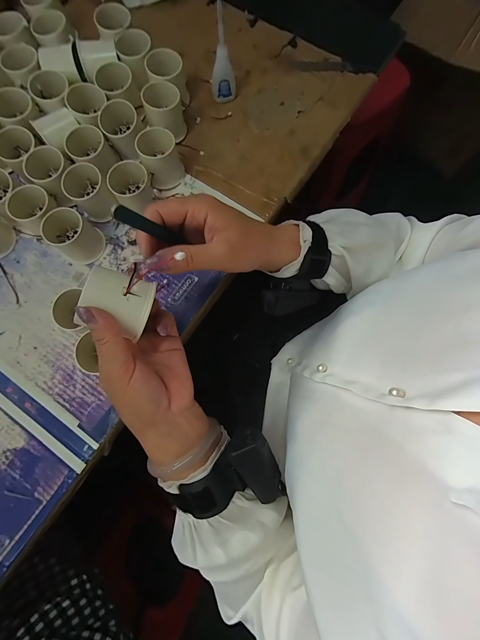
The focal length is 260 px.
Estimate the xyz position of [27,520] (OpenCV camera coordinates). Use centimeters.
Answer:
(-24.5, 23.1, 30.5)

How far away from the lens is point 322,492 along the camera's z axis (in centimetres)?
19.1

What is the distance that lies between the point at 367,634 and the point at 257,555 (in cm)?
11.3

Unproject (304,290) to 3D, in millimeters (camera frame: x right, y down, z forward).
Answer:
(74, -34, 303)

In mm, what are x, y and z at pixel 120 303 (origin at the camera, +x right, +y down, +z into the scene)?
(-92, -13, 205)

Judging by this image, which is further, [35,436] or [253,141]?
[253,141]

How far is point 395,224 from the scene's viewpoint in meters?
0.300

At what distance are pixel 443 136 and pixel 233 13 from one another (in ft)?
3.454

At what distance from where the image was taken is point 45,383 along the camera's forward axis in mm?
335

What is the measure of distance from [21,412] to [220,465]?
27.0cm

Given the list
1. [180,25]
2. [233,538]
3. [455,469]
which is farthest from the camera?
[180,25]

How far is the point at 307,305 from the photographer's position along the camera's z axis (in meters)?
0.316

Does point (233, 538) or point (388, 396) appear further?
point (233, 538)

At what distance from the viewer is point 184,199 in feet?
0.683

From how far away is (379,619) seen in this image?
0.144m

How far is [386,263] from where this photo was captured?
0.982 feet

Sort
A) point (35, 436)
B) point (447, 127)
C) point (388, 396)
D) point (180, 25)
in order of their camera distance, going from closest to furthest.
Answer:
point (388, 396) < point (35, 436) < point (180, 25) < point (447, 127)

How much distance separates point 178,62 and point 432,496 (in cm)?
54.9

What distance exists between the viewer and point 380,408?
0.197 m

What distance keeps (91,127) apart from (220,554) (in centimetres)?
50.5

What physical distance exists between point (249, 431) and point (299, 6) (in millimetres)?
691

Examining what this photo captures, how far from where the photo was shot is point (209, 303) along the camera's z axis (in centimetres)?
35.3

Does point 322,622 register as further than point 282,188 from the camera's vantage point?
No
